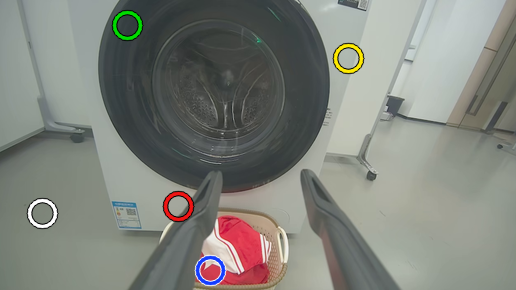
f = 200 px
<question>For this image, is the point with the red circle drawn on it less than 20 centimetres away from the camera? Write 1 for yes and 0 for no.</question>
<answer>0</answer>
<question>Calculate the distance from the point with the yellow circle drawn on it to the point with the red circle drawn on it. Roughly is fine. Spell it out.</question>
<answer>fifty-eight centimetres</answer>
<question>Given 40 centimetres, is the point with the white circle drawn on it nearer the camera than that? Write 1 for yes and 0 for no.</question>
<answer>0</answer>
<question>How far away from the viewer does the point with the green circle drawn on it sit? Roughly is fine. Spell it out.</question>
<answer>thirty-seven centimetres</answer>
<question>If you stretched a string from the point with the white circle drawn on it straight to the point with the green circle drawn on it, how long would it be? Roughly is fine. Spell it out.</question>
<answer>fifty-seven centimetres</answer>
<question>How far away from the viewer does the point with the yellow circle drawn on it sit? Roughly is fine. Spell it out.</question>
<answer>forty-five centimetres</answer>
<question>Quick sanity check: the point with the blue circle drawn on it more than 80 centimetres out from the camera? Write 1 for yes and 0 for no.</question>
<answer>0</answer>
